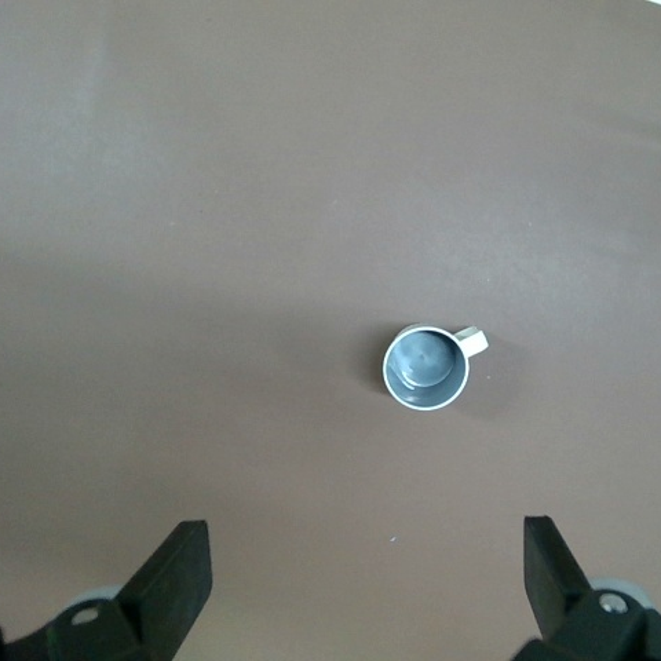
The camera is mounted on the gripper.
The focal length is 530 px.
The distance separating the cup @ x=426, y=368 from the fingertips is 43.7 centimeters.
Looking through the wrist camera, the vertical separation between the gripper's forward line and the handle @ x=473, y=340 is 0.6 centimeters up.
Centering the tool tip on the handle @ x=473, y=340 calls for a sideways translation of 8.6 centimeters right.
